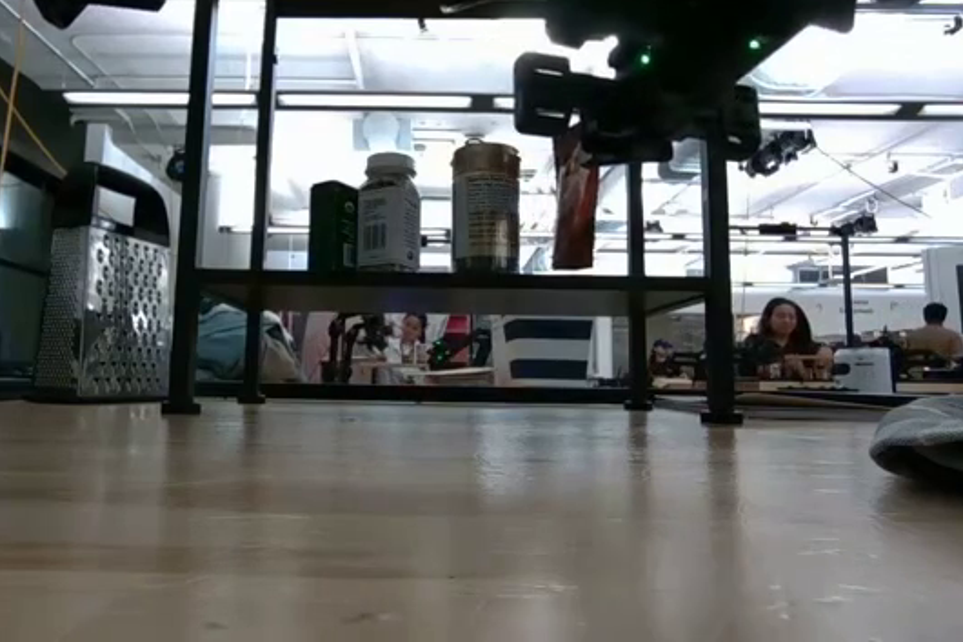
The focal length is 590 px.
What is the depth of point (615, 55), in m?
0.392
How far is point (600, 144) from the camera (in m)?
0.421
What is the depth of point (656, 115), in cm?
37.4
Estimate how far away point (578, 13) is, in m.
0.293
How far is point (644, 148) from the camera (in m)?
0.428
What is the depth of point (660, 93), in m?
0.350
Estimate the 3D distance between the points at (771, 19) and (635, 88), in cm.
8.9
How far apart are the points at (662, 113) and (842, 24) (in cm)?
9.7
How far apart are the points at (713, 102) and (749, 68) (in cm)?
3.3
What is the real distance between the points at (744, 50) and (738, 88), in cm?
12.2
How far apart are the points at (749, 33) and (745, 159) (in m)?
0.151
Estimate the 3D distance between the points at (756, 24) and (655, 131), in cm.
9.9
